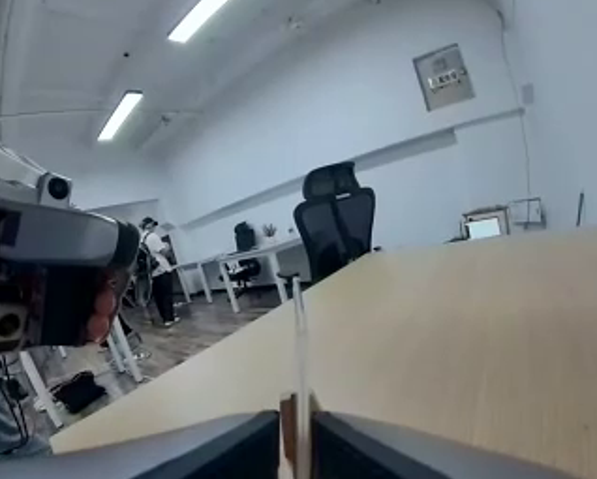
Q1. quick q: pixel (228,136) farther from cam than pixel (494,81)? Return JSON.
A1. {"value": true}

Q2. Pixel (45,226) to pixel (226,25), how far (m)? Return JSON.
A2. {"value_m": 3.70}

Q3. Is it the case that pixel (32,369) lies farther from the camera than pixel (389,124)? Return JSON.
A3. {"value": false}

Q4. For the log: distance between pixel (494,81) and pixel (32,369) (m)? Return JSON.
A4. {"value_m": 4.47}

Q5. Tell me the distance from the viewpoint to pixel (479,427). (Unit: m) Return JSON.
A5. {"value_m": 0.17}

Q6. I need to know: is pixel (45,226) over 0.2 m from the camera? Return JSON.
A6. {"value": false}

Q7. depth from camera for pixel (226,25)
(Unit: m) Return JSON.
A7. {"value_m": 2.81}

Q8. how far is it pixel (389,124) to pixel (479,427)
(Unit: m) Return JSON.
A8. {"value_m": 3.03}

